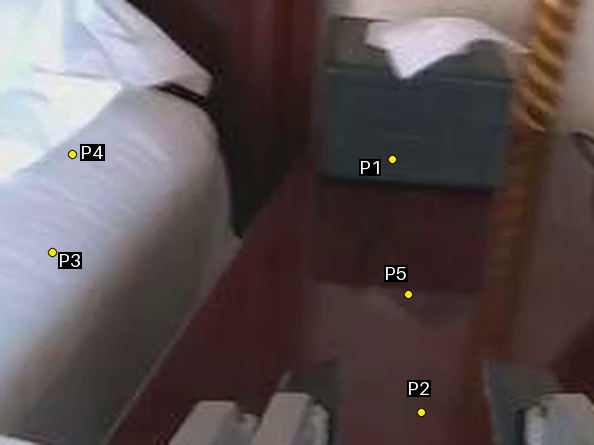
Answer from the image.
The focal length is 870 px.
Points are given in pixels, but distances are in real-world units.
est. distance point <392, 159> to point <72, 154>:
0.222 metres
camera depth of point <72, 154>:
0.618 metres
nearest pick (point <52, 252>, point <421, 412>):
point <421, 412>
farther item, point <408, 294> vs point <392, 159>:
point <392, 159>
